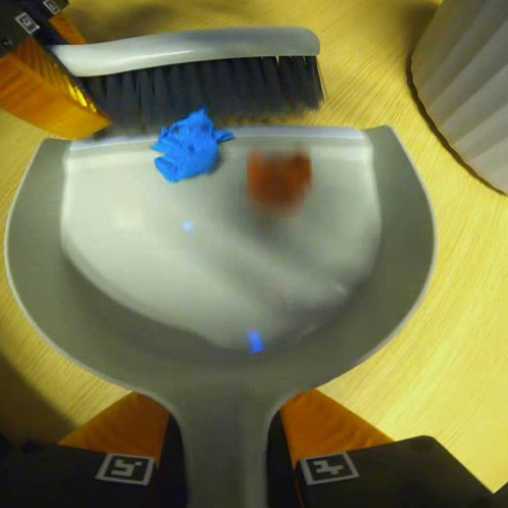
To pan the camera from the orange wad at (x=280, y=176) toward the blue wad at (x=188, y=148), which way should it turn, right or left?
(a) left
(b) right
a
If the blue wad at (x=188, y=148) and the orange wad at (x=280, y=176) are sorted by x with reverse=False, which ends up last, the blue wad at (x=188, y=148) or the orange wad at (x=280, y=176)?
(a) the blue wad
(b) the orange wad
b
